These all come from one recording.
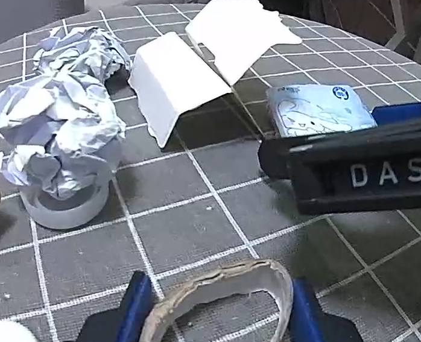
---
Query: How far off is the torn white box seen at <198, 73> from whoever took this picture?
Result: approx. 18.6 cm
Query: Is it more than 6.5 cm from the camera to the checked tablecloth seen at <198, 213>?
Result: yes
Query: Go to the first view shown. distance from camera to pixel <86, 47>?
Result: approx. 21.3 cm
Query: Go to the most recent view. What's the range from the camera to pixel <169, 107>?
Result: approx. 18.1 cm
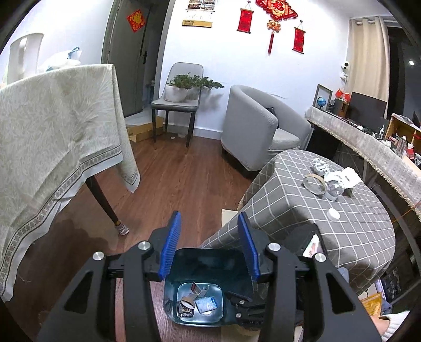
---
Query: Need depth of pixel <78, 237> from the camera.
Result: approx. 57.4 cm
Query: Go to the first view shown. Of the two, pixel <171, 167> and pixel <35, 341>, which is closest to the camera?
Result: pixel <35, 341>
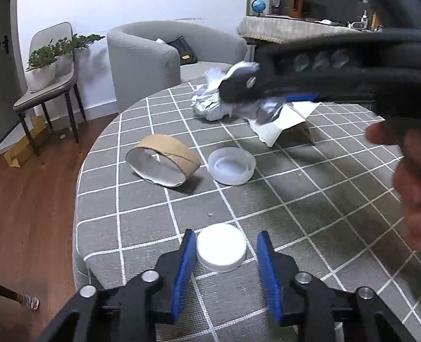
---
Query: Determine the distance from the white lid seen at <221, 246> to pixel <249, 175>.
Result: approx. 7.5 cm
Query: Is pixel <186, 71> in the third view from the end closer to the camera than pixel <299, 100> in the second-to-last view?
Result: yes
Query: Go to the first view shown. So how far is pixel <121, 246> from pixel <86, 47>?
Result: approx. 13.4 cm
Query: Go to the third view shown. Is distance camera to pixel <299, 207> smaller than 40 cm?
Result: yes
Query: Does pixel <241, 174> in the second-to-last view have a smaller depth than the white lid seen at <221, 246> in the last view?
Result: no
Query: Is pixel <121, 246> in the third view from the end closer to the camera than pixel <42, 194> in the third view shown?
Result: yes
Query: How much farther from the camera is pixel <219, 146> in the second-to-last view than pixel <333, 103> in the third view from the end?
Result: 149.4 cm
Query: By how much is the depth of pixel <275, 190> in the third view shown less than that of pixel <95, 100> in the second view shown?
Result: 11.8 cm
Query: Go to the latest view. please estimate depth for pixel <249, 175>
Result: approx. 17.8 cm
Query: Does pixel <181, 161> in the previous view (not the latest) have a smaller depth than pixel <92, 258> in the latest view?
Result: no
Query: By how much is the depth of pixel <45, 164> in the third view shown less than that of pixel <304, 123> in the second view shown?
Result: 18.1 cm
